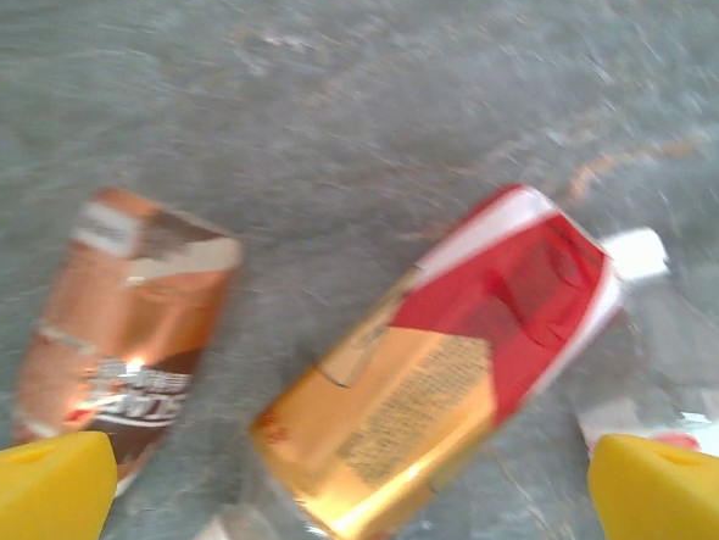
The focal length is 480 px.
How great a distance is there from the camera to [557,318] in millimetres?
166

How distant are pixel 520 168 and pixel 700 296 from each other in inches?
4.36

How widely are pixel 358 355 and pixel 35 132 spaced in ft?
0.630

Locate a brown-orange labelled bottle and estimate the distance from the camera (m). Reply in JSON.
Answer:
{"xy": [121, 327], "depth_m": 0.156}

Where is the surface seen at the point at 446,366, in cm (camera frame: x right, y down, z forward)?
(2.9, 3.2, 15.9)

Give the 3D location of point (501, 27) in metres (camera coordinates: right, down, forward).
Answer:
(0.077, -0.132, 0.264)

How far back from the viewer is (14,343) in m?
0.204

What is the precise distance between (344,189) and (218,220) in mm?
62

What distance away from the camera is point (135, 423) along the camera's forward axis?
0.163 metres

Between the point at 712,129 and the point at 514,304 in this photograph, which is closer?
the point at 514,304

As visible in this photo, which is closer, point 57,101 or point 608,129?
point 57,101

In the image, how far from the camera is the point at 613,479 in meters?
0.087

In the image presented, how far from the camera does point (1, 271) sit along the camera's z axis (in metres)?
0.210

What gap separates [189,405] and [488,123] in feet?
0.659

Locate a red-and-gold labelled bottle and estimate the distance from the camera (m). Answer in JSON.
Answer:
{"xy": [449, 363], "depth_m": 0.160}

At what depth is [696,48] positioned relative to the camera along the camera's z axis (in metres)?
0.275

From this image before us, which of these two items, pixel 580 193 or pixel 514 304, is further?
pixel 580 193

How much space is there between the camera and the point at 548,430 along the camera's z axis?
0.223 meters

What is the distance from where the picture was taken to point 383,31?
25.5 cm
